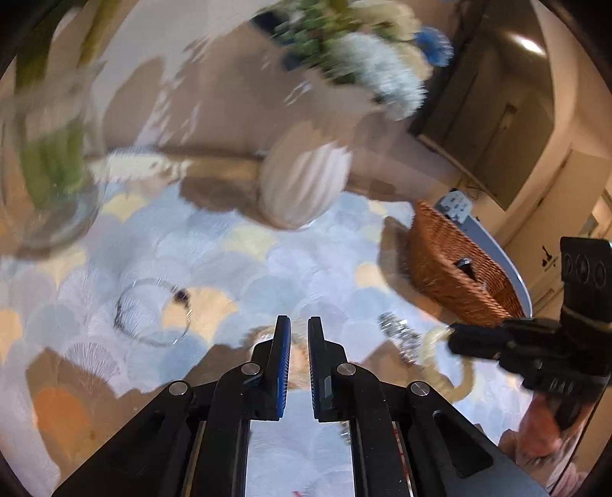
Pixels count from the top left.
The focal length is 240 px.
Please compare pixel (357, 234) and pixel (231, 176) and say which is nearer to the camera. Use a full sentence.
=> Checking pixel (357, 234) against pixel (231, 176), the one with less depth is pixel (231, 176).
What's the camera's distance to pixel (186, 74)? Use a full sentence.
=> From the lens, pixel (186, 74) is about 18.3 cm away.
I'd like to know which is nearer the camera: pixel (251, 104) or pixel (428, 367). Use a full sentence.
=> Depth-wise, of pixel (251, 104) and pixel (428, 367), the nearer is pixel (428, 367).
